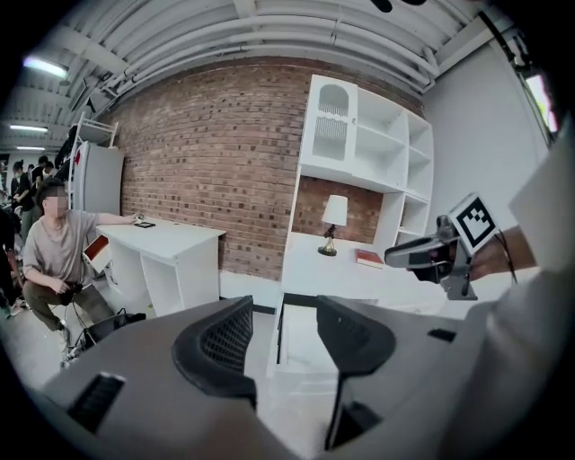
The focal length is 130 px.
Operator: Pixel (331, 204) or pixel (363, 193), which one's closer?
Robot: pixel (331, 204)
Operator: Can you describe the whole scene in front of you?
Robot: I'm looking into a room with a brick wall, white pipes along the ceiling, and a white desk with a shelf unit above it that holds a lamp and a reddish book-like object. On the left, a person in a light T-shirt rests an arm on another white desk, with more people and a pale fridge-like cabinet behind. On the right, an arm reaches in beside a dark device carrying a black-and-white square marker, and two dark gripper fingers fill the foreground.
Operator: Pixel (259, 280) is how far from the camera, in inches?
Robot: approximately 45.8 inches
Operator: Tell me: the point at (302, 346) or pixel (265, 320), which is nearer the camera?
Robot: the point at (302, 346)
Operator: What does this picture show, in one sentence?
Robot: It shows a wide-angle view past a dark gripper's jaws of an indoor room with a brick wall, white desks and shelving, and a person crouching or sitting on the left.
